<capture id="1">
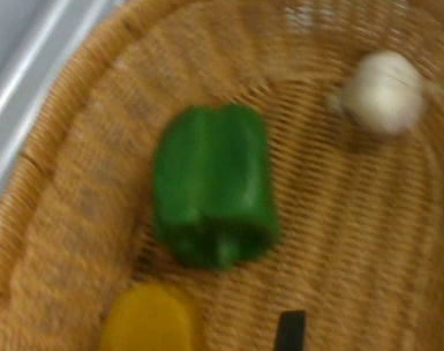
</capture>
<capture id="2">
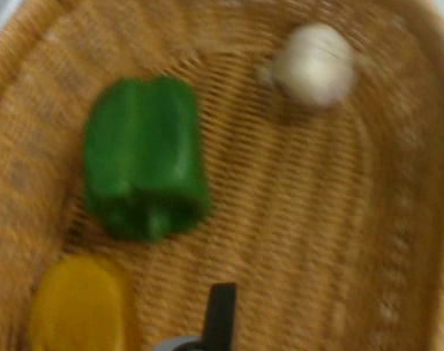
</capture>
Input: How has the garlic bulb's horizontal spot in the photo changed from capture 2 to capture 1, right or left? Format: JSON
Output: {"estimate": "right"}
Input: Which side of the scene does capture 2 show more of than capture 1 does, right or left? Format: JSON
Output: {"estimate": "right"}
